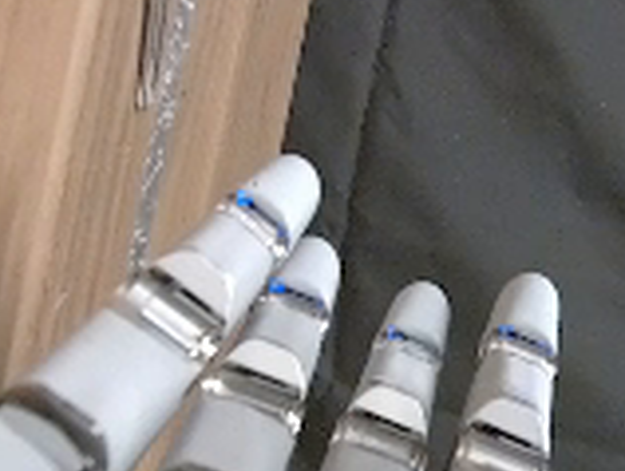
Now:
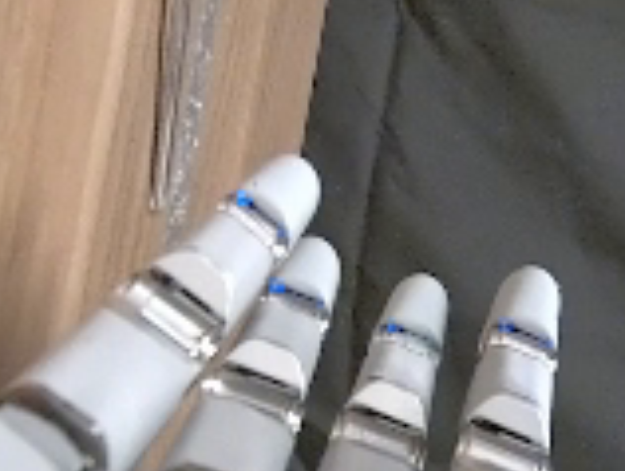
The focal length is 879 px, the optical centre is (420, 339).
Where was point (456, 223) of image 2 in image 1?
[451, 165]
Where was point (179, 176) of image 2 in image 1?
[169, 82]
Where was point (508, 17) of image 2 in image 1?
out of view
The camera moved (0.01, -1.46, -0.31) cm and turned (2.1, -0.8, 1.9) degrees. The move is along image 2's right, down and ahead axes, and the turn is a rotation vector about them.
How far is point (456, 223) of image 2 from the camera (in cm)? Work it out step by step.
Match in image 1: (451, 165)
Lens distortion: small, but non-square pixels can throw off triangulation
Estimated depth ≈ 58.1 cm
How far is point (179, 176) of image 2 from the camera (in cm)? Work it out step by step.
Match in image 1: (169, 82)
Lens distortion: small, but non-square pixels can throw off triangulation
Estimated depth ≈ 30.7 cm
